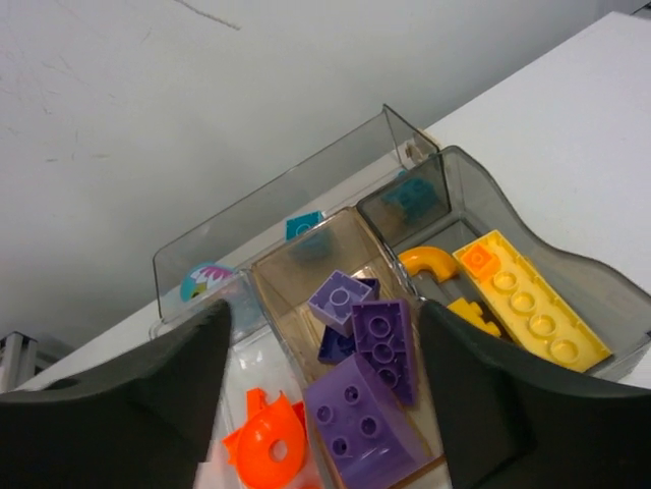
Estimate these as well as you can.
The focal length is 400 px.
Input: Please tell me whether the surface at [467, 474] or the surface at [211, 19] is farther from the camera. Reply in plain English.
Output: the surface at [211, 19]
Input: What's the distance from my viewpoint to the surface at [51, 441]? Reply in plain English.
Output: It's 0.053 m away.
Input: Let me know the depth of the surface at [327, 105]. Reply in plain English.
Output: It's 0.428 m away.
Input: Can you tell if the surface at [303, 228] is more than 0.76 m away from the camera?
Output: Nope
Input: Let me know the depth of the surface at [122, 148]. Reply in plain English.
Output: Its depth is about 0.372 m.
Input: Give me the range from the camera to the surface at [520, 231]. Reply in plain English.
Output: Close to 0.240 m.
